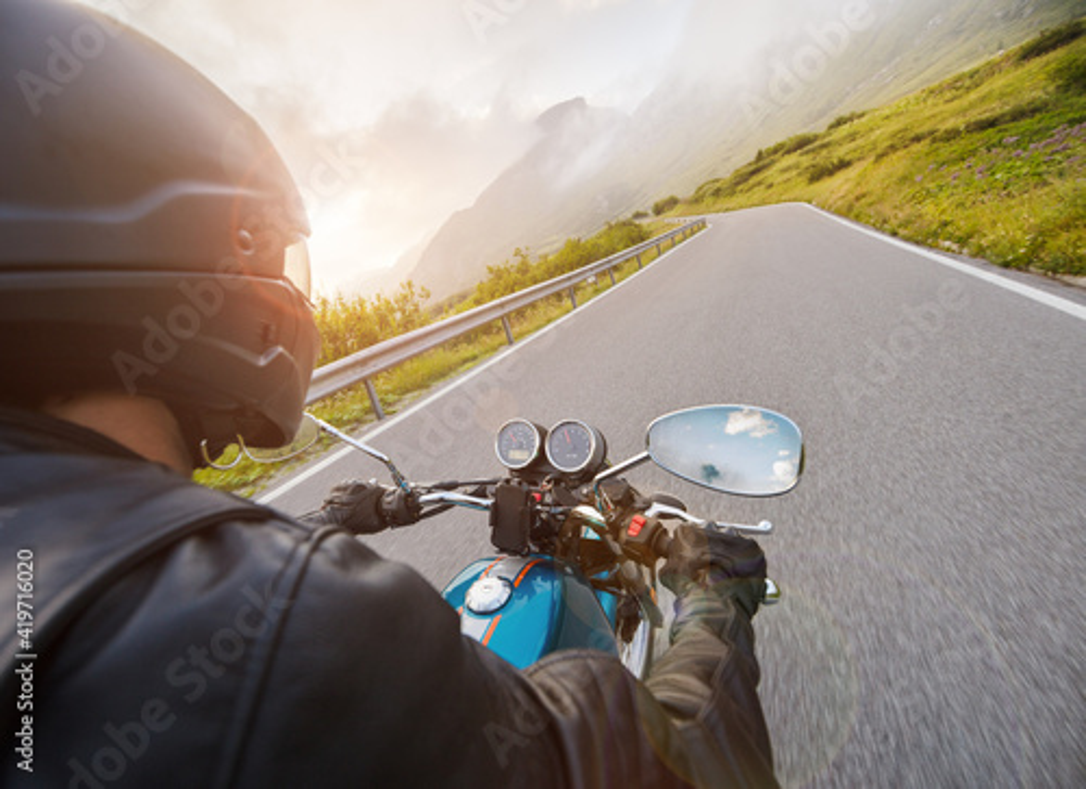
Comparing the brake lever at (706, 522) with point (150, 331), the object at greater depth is the brake lever at (706, 522).
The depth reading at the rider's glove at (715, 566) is 63.1cm.
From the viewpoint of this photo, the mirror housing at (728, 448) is 68.2cm away.
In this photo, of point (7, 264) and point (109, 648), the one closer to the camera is point (109, 648).
